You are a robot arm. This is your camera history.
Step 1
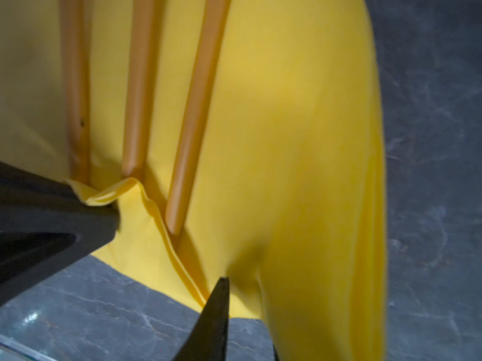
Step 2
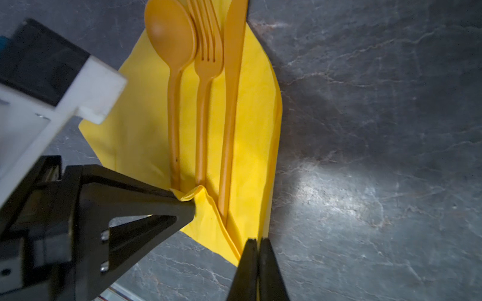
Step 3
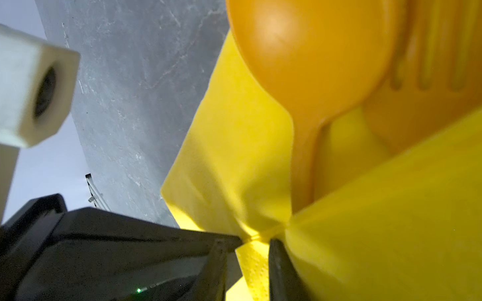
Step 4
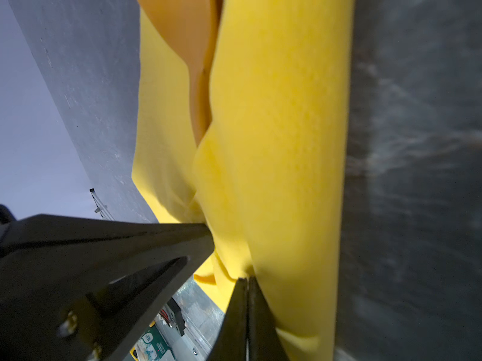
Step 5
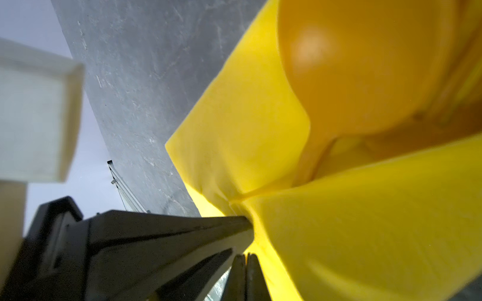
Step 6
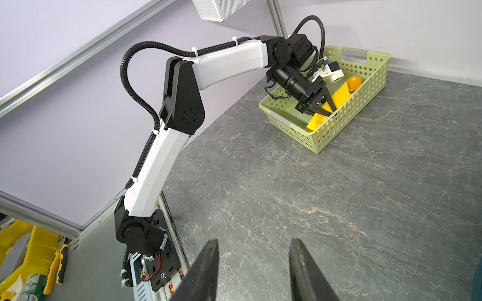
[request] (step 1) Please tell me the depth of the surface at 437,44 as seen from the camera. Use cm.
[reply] That's 6 cm.
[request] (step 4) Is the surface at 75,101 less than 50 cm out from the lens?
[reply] yes
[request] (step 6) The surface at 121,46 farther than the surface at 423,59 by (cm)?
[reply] Something like 11 cm.
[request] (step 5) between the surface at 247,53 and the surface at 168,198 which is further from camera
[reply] Farther: the surface at 168,198
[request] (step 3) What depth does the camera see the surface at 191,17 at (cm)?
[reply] I'd estimate 9 cm.
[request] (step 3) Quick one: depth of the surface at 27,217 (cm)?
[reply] Approximately 11 cm.
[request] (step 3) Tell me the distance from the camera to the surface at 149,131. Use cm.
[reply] Looks like 17 cm.
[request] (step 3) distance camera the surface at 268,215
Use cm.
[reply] I'd estimate 9 cm.
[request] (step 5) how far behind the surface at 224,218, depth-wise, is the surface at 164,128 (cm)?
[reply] Roughly 6 cm.
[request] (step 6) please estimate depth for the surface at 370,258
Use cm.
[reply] Roughly 33 cm.
